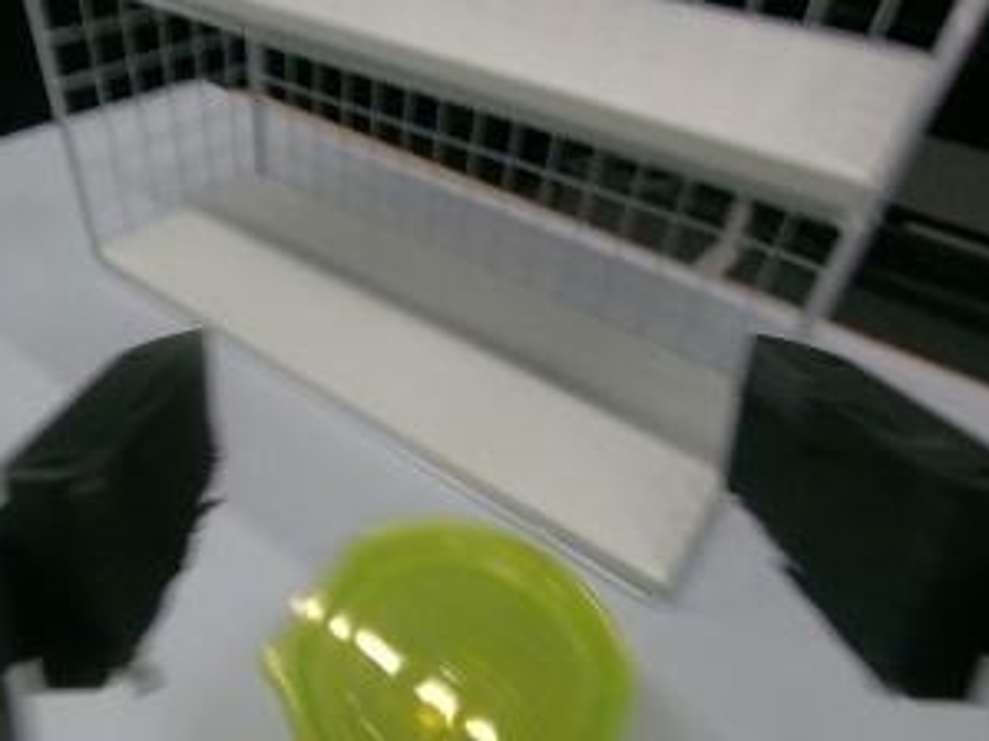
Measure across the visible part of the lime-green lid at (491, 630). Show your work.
Physical span ~ 10.8 cm
Endpoints: (282, 630), (613, 630)
Span in the image = 613 - 282 = 331 px
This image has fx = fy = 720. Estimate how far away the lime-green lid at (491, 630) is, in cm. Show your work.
Distance from the camera = focal length * physical span / span in the image = 720 * 10.8 / 331 = 23.5 cm
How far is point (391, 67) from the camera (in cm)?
26.3
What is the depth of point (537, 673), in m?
0.226
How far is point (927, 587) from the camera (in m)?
0.064
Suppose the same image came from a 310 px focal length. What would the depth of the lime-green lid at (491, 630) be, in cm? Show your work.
Distance from the camera = focal length * physical span / span in the image = 310 * 10.8 / 331 = 10.1 cm
